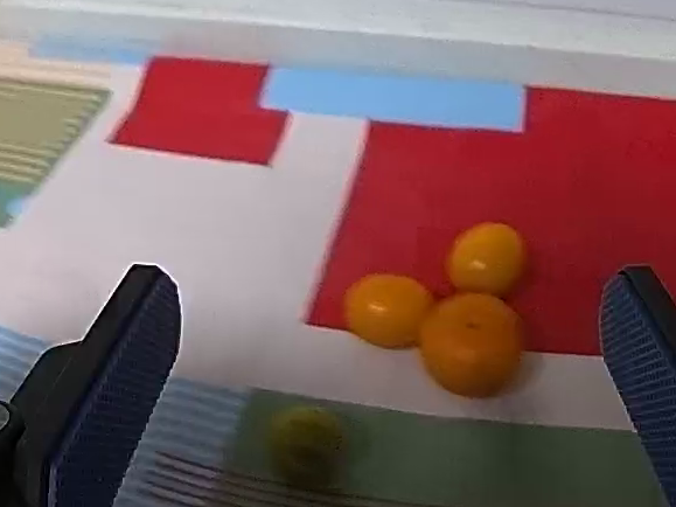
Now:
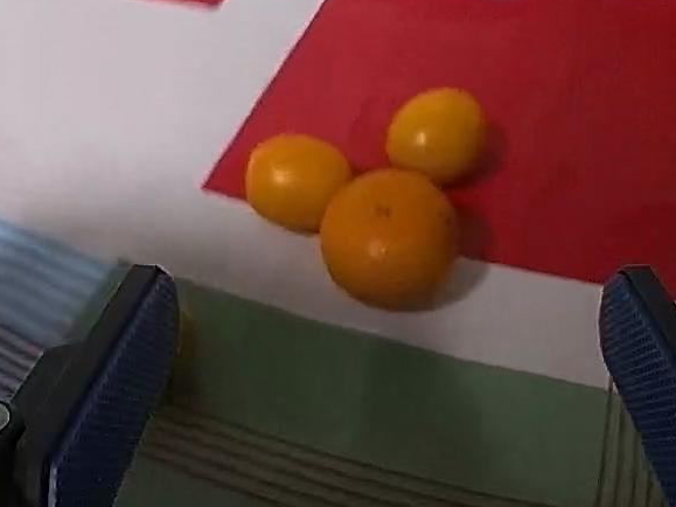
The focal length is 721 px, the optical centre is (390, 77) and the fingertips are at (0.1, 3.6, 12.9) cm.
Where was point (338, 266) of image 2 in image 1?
[438, 372]
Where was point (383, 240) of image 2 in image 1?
[472, 347]
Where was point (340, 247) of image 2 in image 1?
[437, 357]
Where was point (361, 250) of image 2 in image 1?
[454, 357]
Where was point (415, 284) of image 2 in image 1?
[497, 377]
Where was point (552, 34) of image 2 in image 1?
[557, 159]
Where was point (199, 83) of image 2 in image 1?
[273, 233]
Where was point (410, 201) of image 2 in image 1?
[490, 317]
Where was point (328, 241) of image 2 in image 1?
[426, 353]
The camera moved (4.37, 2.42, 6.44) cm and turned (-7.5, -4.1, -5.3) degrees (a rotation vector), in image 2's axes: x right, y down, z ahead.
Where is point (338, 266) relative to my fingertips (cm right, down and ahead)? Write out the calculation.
In image 1: (438, 372)
Lens distortion: noticeable, but triangulation still works here
With the camera's turn undone = (438, 372) rotated by (7.5, 4.1, 5.3) degrees = (465, 274)
Shift in x = 465 − 338 = 127 px
Pixels from centre = 465 − 390 = 75 px
Depth = (focal length × move right − pixels from centre × move ahead) / shift = (721 × 4.37 − 75 × 6.44) / 127 = (3150.77 − 483) / 127 = 2667.77 / 127 = 21.0 cm
Right of the camera ≈ -1.6 cm
Down from the camera ≈ 5.7 cm
Offset = (right, down, depth) − fingertips = (-1.6, 5.7, 21.0) − (0.1, 3.6, 12.9) = (-1.7, 2.1, 8.1) cm
Would the fingertips close on that exact spot? no
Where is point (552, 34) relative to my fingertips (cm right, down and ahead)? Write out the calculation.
In image 1: (557, 159)
Lens distortion: small
With the camera's turn undone = (557, 159) rotated by (7.5, 4.1, 5.3) degrees = (607, 83)
Shift in x = 607 − 552 = 55 px
Pixels from centre = 607 − 390 = 217 px
Depth = (focal length × move right − pixels from centre × move ahead) / shift = (721 × 4.37 − 217 × 6.44) / 55 = (3150.77 − 1397.48) / 55 = 1753.29 / 55 = 31.9 cm
Right of the camera ≈ 7.3 cm
Down from the camera ≈ -1.9 cm
Offset = (right, down, depth) − fingertips = (7.3, -1.9, 31.9) − (0.1, 3.6, 12.9) = (7.2, -5.5, 19.0) cm
Would the fingertips close on that exact spot? no
